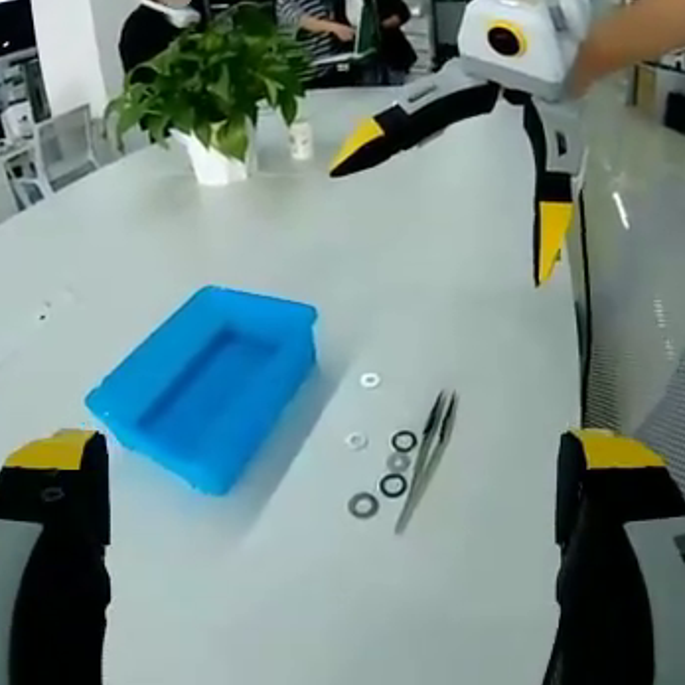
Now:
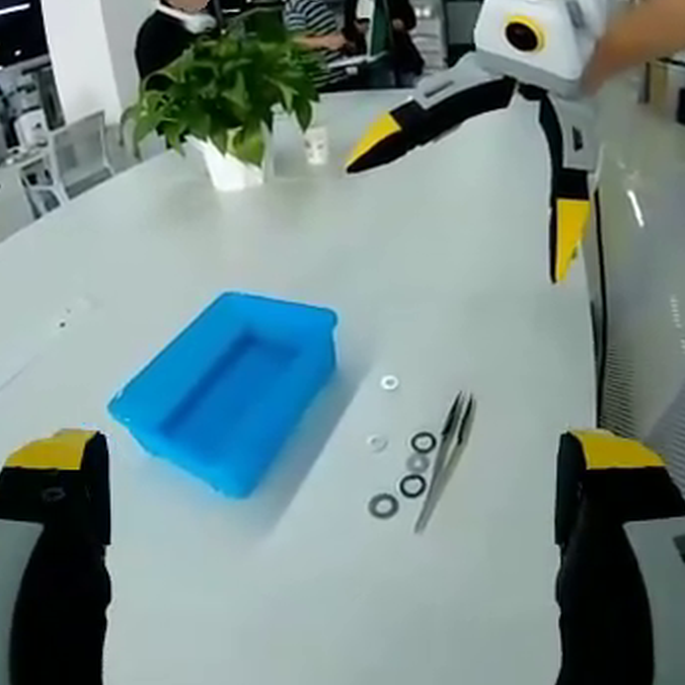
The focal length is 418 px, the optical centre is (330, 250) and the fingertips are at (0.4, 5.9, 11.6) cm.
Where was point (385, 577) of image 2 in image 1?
[366, 578]
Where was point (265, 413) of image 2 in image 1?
[243, 409]
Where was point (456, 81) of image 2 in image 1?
[440, 87]
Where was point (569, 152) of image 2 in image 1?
[553, 156]
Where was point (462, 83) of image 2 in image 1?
[446, 89]
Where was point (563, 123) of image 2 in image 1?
[547, 127]
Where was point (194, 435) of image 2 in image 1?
[172, 430]
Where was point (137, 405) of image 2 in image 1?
[115, 399]
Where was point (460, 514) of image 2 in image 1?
[441, 514]
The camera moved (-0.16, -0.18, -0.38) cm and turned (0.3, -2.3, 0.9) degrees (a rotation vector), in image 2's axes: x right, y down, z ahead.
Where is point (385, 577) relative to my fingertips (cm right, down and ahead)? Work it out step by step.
Match in image 1: (366, 578)
Lens distortion: too large to triangulate
Estimated depth: about 18.6 cm
Right of the camera: about 3.2 cm
Down from the camera: about 19.0 cm
Offset = (right, down, depth) - fingertips = (3.2, 19.0, 18.6) - (0.4, 5.9, 11.6) = (2.8, 13.1, 7.0) cm
Is that point where the fingertips would close? no
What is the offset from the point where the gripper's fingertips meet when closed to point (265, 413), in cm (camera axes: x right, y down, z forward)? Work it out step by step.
Match in image 1: (243, 409)
Lens distortion: small
Corrected for the turn = (243, 409) rotated by (-0.3, 2.3, -0.9) degrees = (263, 412)
Shift in x = 263 - 265 = -2 px, too small to triangulate
Estimated depth: about 26.0 cm
Right of the camera: about -4.3 cm
Down from the camera: about 10.8 cm
Offset = (right, down, depth) - fingertips = (-4.3, 10.8, 26.0) - (0.4, 5.9, 11.6) = (-4.7, 4.9, 14.4) cm
Is that point where the fingertips would close? no
